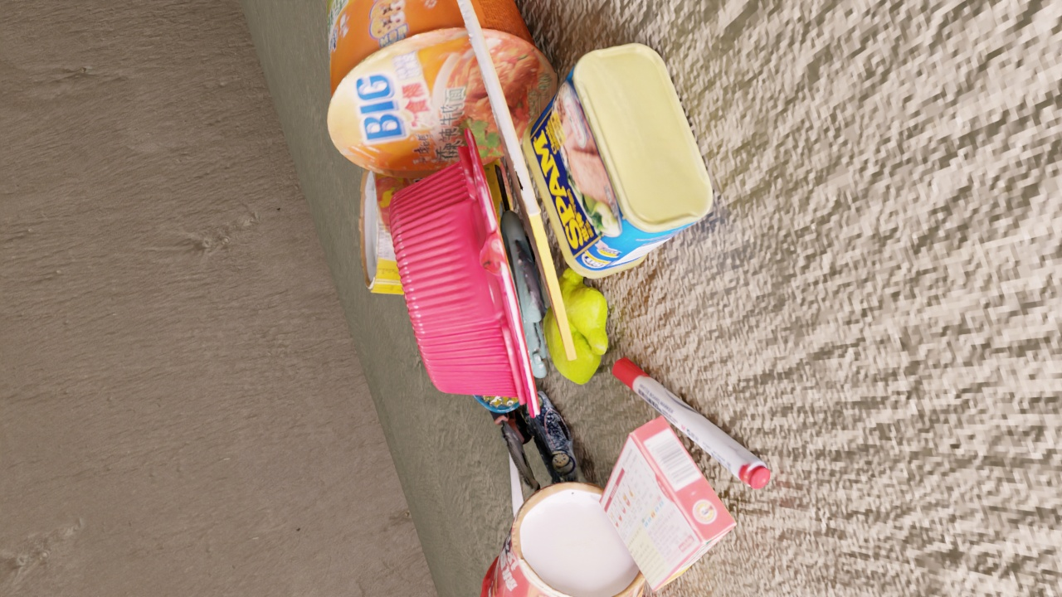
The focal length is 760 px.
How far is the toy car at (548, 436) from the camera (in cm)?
70.3
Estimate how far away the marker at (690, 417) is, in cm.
46.3
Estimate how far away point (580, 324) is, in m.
0.55
